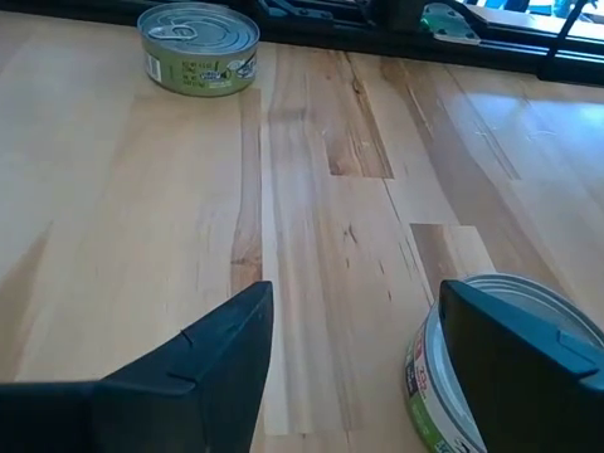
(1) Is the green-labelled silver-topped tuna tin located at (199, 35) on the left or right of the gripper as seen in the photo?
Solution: left
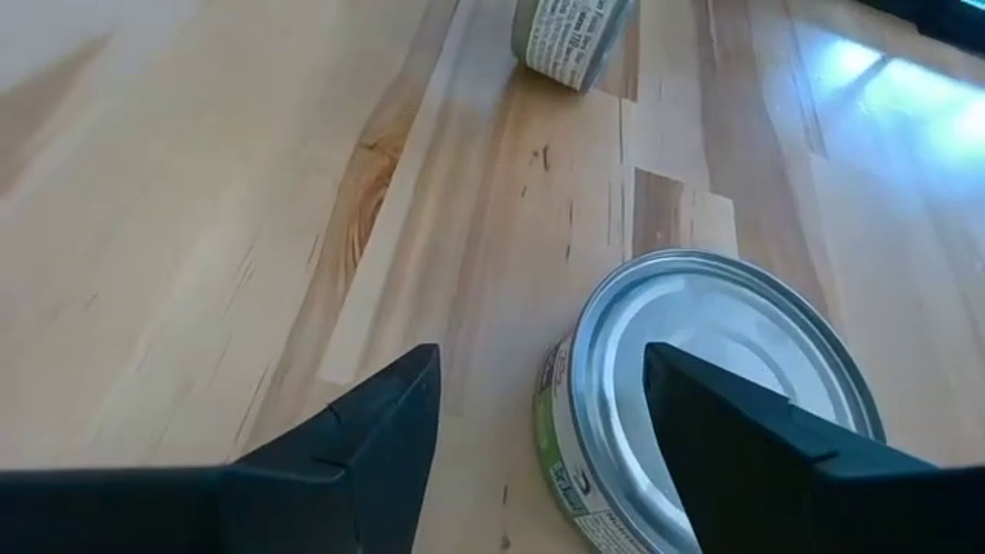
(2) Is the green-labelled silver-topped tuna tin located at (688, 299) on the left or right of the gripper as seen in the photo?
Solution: right
